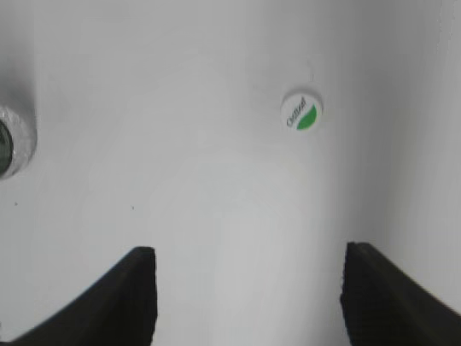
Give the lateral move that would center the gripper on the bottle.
left: 0.174 m
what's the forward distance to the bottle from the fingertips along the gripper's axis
approx. 0.203 m
